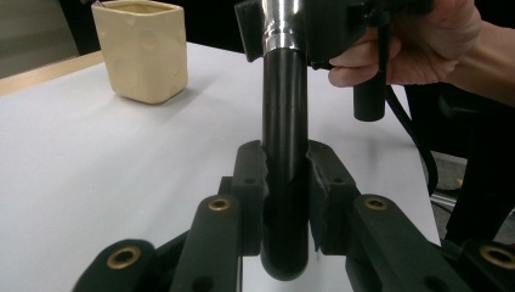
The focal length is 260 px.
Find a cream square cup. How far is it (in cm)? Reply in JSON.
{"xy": [140, 24], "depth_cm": 27.6}
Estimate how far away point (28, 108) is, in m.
0.305
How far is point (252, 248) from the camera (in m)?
0.076
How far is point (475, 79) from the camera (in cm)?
24.3
